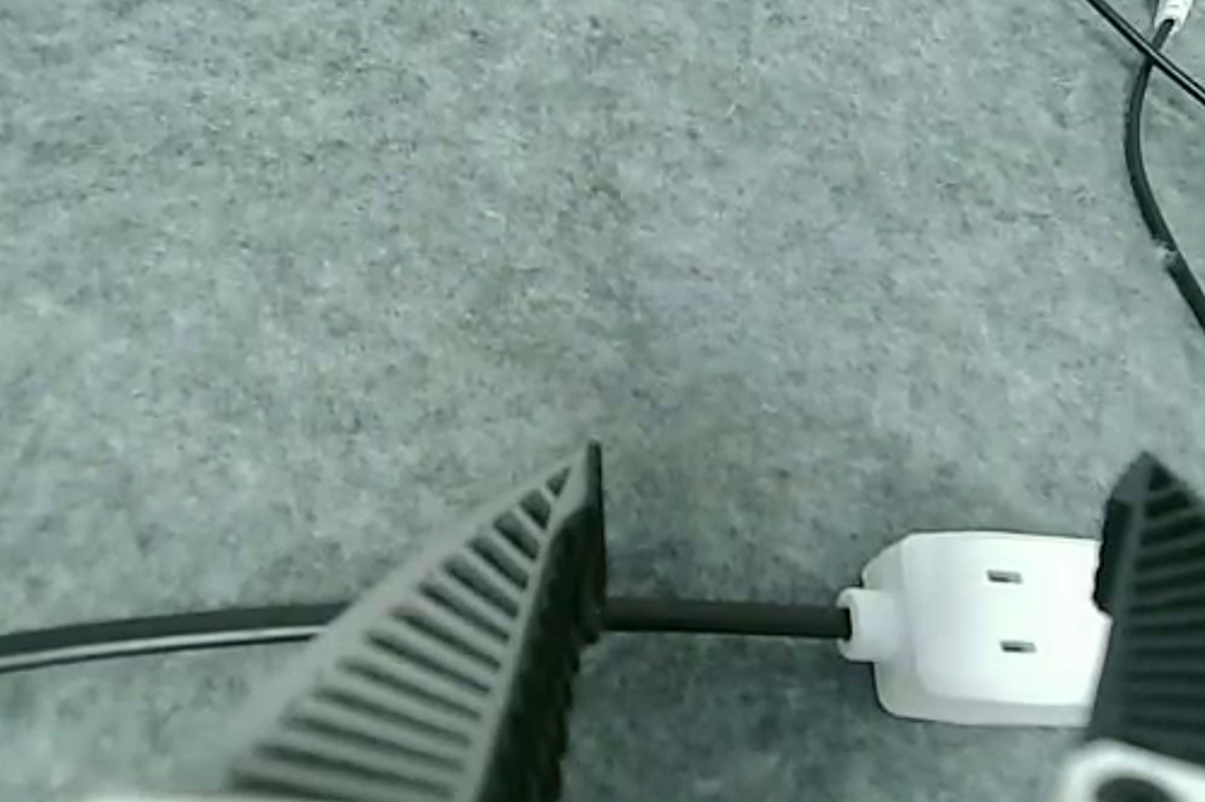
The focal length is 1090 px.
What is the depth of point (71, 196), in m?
0.190
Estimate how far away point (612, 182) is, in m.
0.232
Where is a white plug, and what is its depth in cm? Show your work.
Location: (979, 626)
Opposite edges: (970, 723), (975, 533)
Size in pixels = √((975 - 970)² + (723 - 533)²) = 190 px
Real size ≈ 3.1 cm
Depth = focal length × real size / size in pixels = 1090 × 3.1 / 190 = 17.8 cm
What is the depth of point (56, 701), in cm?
15.0
